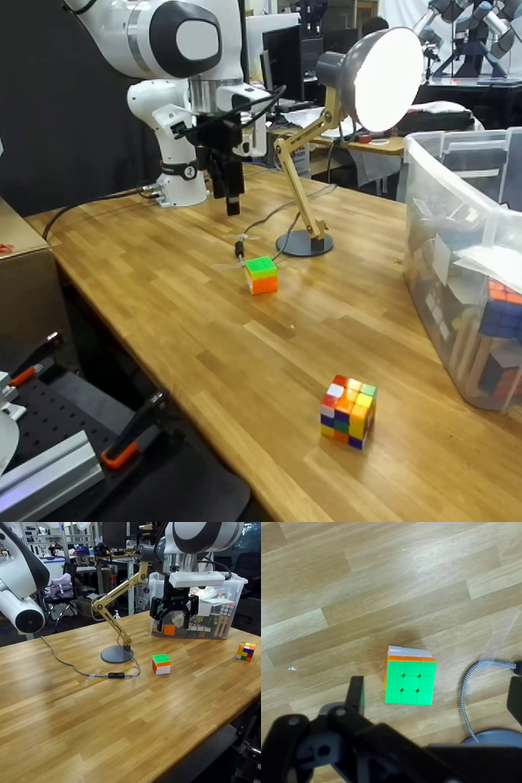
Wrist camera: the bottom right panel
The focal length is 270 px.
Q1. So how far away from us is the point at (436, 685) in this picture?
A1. approx. 36.4 cm

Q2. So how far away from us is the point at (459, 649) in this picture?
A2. approx. 35.1 cm

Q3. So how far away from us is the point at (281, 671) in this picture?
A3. approx. 34.6 cm

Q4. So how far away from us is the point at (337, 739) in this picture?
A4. approx. 11.2 cm

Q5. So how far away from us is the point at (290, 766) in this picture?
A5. approx. 8.5 cm

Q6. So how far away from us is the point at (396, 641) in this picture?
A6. approx. 34.3 cm

